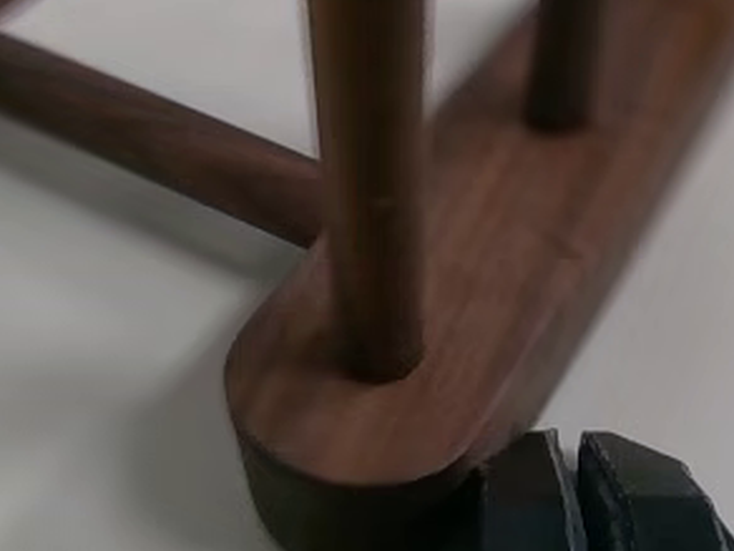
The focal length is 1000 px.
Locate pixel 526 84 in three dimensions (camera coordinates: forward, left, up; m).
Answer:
(0.114, -0.018, 0.021)

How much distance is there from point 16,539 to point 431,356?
45 mm

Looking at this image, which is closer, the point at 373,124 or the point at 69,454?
the point at 373,124

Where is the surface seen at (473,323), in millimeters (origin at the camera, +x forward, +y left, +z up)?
(94, -10, -5)

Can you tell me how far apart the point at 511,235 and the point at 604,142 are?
0.059 ft

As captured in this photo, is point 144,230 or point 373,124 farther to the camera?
point 144,230

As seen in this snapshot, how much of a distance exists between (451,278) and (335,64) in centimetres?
3.3

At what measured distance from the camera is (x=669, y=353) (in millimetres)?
112

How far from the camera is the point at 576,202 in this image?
0.105m

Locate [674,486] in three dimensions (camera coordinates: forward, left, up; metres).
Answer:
(0.079, -0.025, -0.017)

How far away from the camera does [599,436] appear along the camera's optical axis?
0.092m

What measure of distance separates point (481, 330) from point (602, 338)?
0.026m

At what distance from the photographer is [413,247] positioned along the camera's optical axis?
82 mm

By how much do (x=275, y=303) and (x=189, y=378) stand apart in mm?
19

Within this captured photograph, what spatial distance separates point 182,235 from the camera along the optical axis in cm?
12.4

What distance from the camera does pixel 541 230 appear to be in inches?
4.06

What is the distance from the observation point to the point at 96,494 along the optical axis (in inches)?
4.02

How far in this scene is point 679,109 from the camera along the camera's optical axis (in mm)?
116

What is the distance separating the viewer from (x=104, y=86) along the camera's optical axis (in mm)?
126
